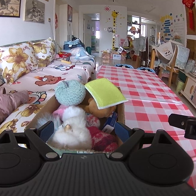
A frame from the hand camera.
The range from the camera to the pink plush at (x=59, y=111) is 0.30 metres.
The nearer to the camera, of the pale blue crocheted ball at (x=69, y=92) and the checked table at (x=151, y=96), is the pale blue crocheted ball.
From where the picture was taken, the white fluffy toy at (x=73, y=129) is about 0.20 metres away.
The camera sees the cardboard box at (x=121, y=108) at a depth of 0.31 metres.
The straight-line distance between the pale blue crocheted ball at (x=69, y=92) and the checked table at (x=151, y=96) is 0.47 metres.
